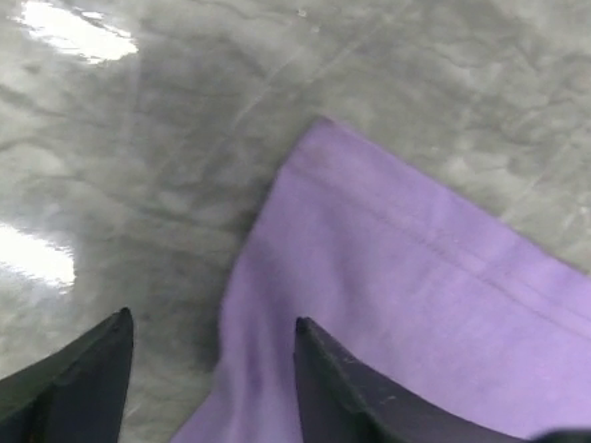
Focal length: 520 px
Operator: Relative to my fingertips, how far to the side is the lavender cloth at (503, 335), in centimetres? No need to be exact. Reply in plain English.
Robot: Relative to the jaws, the side-to-side position of the lavender cloth at (503, 335) is 11 cm to the right.
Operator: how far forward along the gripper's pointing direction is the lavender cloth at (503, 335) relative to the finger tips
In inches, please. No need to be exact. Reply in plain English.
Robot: The gripper's remaining advance to be level with the lavender cloth at (503, 335) is 1 in.
